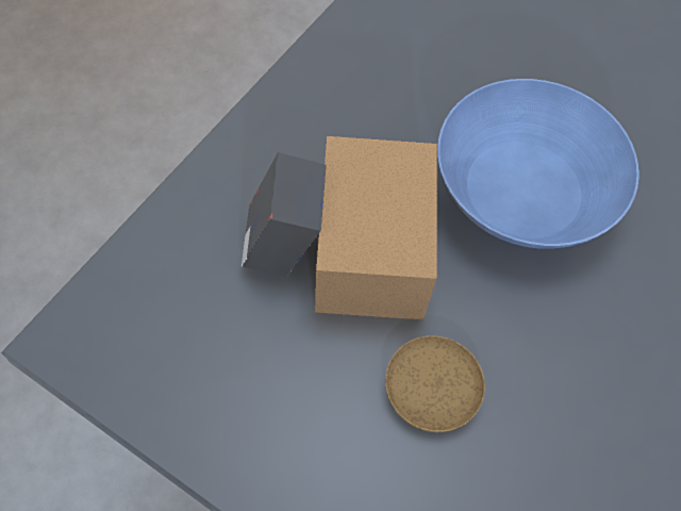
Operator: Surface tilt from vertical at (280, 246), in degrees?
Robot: 0
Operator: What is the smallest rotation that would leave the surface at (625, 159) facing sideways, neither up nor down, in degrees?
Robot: 23
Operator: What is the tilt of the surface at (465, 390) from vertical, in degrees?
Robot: 90
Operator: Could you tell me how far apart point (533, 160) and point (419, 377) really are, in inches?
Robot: 9.7
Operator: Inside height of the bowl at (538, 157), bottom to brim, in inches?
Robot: 2.0
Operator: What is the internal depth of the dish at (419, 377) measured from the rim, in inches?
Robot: 0.4
